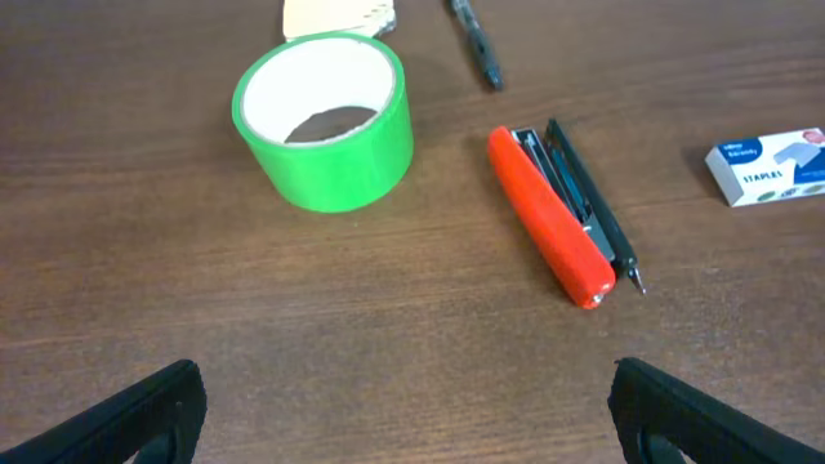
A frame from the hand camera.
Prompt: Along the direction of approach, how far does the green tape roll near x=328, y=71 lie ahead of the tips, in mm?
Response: 193 millimeters

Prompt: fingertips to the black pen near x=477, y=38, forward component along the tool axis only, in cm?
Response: 24.4 centimeters

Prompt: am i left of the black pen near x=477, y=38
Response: yes

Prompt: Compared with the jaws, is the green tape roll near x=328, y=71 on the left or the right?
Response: left

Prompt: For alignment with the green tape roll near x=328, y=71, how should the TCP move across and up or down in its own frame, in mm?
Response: 51 millimeters left; 50 millimeters up

